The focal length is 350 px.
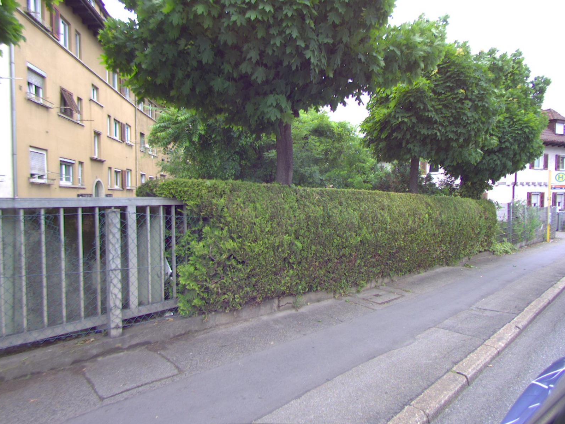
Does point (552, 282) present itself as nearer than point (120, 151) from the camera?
Yes

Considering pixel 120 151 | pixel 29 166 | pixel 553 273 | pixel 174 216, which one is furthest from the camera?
pixel 120 151

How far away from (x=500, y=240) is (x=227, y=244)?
11.5 metres

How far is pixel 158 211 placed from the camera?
3514 millimetres

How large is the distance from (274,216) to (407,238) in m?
3.46

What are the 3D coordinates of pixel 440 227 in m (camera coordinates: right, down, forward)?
(3.37, 0.32, 7.73)

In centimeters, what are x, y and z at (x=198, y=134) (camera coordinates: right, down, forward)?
(-311, -279, 1284)

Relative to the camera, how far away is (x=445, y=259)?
840 cm

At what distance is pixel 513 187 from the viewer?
26.7 metres

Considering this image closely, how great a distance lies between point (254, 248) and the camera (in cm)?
397

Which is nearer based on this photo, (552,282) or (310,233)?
(310,233)

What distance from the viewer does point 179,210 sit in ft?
11.7

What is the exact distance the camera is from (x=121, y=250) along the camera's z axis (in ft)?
9.98

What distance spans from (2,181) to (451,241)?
1330cm

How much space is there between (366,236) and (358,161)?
7.45 m

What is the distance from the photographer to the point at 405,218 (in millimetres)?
6574

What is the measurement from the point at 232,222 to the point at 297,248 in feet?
3.52

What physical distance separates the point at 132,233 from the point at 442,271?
263 inches

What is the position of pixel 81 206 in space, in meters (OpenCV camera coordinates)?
(-1.80, -0.05, 3.02)

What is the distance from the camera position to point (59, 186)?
14324mm

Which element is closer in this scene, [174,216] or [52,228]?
[52,228]

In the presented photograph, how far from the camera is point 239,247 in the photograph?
3.80 meters

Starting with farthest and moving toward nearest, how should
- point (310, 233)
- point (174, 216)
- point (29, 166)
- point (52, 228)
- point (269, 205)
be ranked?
point (29, 166) → point (310, 233) → point (269, 205) → point (174, 216) → point (52, 228)
